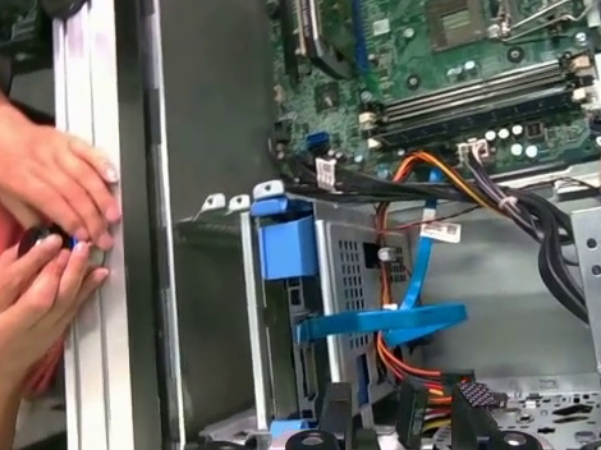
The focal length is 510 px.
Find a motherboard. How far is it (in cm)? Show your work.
Position in the image: (432, 31)
Edges: (272, 39), (595, 32)
Apparent span = √((595 − 272)² + (39 − 32)²) = 323 px
Actual span ≈ 25.9 cm
Depth = focal length × actual span / apparent span = 510 × 25.9 / 323 = 40.9 cm
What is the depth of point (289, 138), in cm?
41.8
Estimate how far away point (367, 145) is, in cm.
39.3
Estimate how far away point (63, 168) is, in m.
0.500
